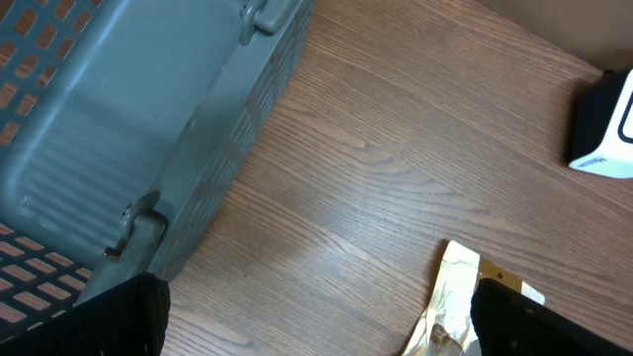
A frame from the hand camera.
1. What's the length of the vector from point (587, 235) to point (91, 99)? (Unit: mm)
661 millimetres
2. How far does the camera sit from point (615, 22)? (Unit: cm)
38.9 centimetres
